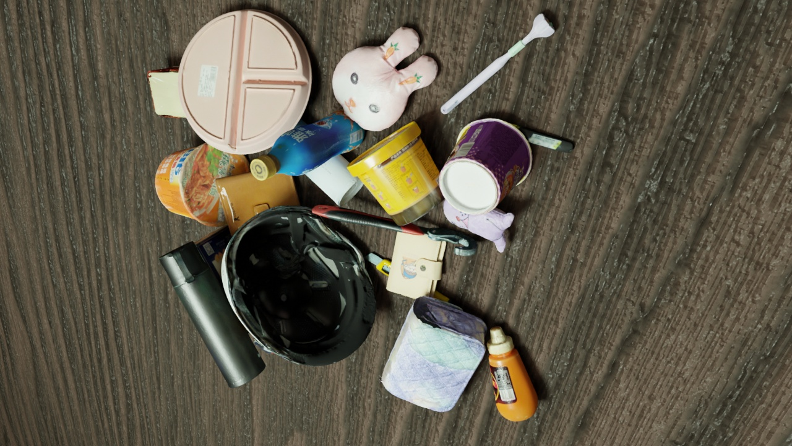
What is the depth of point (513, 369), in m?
0.867
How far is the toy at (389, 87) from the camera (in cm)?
81.5
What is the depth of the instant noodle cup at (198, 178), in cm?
102.3
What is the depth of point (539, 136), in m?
0.753
